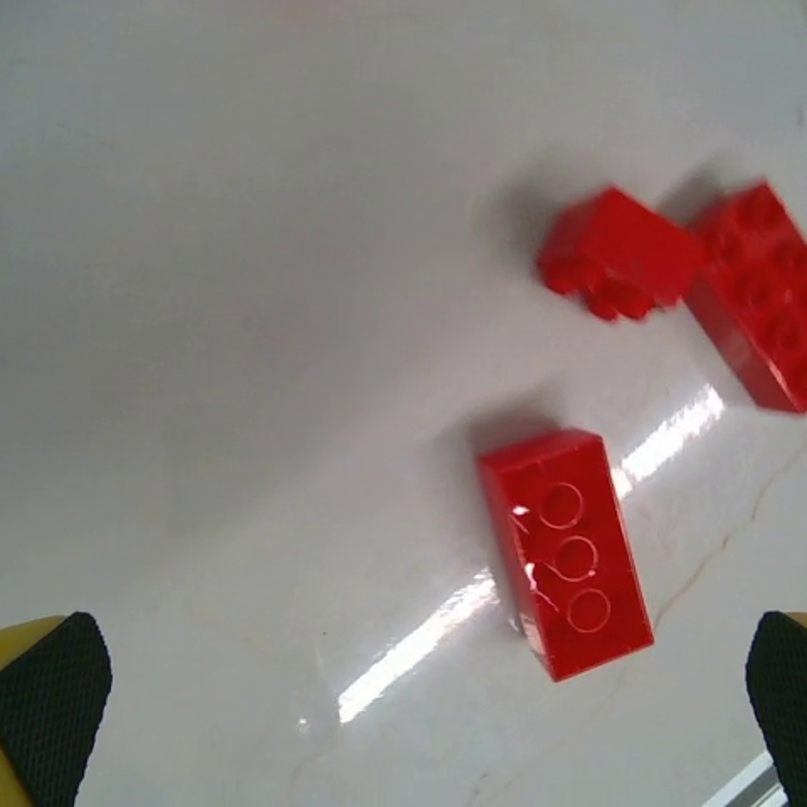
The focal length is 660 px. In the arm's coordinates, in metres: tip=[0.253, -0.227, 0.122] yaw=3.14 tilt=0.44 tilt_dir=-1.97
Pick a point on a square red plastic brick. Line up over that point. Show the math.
Square red plastic brick: pixel (612, 253)
Spot straight below the gripper: (363, 508)
Error right in the image ≈ 0.062 m
Error up in the image ≈ 0.069 m
Image right, in the arm's axes = (cos(yaw), sin(yaw)) = (cos(3.14), sin(3.14)) = (-1.000, 0.002)
Image up, in the arm's axes = (-sin(yaw), cos(yaw)) = (-0.002, -1.000)
Move = error right × image right + error up × image up = 0.062 × (-1.000, 0.002) + 0.069 × (-0.002, -1.000) = (-0.062, -0.069) m
New position = tip + move = (0.253, -0.227) + (-0.062, -0.069) = (0.191, -0.296) m
Distance to move = √((-0.062)² + (-0.069)²) = 0.093 m
Lined up before the move (within 0.02 m)? 0.093 ≥ 0.02, so no
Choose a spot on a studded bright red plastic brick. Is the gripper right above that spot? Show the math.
Studded bright red plastic brick: pixel (785, 328)
Spot straight below the gripper: (363, 508)
Error right in the image ≈ 0.122 m
Error up in the image ≈ 0.050 m
Image right, in the arm's axes = (cos(yaw), sin(yaw)) = (cos(3.14), sin(3.14)) = (-1.000, 0.002)
Image up, in the arm's axes = (-sin(yaw), cos(yaw)) = (-0.002, -1.000)
Move = error right × image right + error up × image up = 0.122 × (-1.000, 0.002) + 0.050 × (-0.002, -1.000) = (-0.122, -0.050) m
New position = tip + move = (0.253, -0.227) + (-0.122, -0.050) = (0.131, -0.277) m
Distance to move = √((-0.122)² + (-0.050)²) = 0.132 m
Lined up (within 0.02 m)? 0.132 ≥ 0.02, so no
